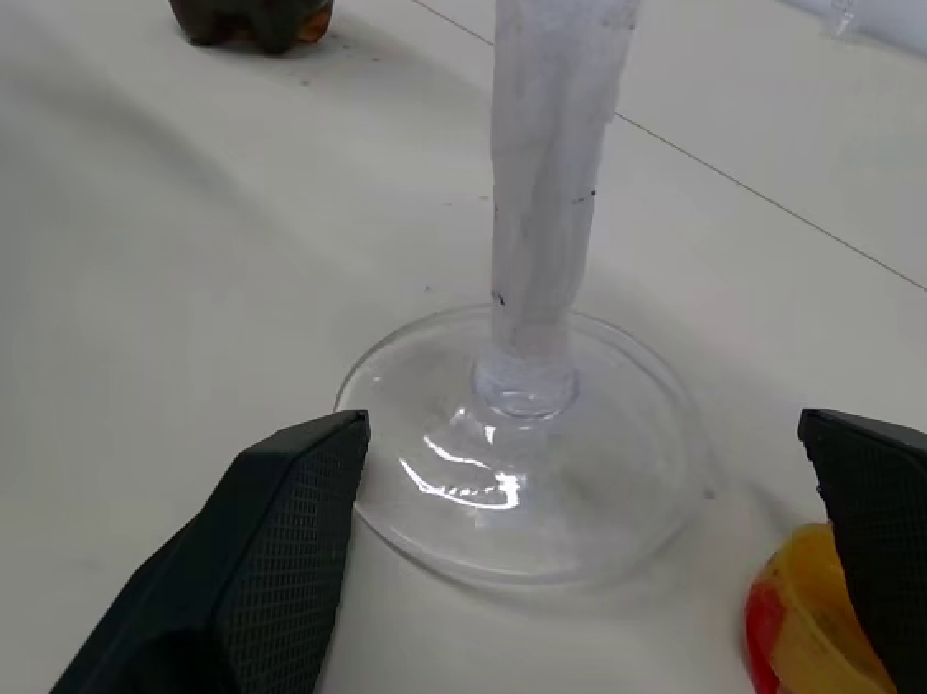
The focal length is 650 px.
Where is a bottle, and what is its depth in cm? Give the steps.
Pixel: (276, 10)
Endpoints: (175, 14), (330, 14)
Apparent size = 330 - 175 = 155 px
True size: about 5.3 cm
Distance = focal length * true size / apparent size = 650 * 5.3 / 155 = 22.2 cm
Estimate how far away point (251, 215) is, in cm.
15.8
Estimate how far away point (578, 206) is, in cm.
8.0
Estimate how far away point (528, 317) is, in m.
0.098
